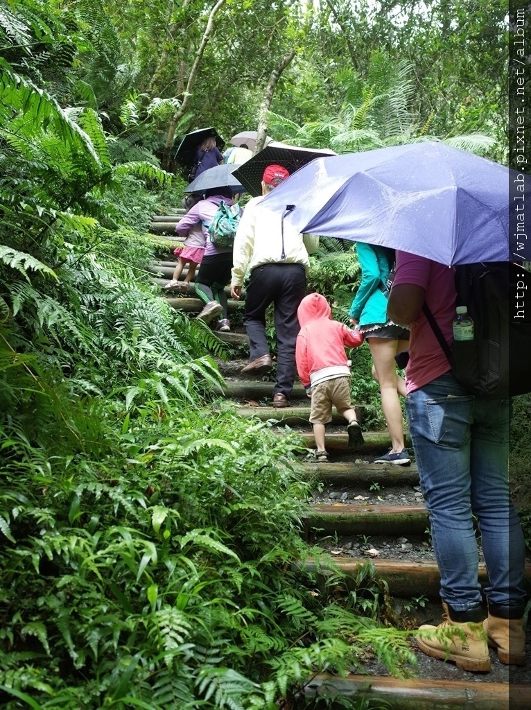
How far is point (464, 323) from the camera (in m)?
2.836
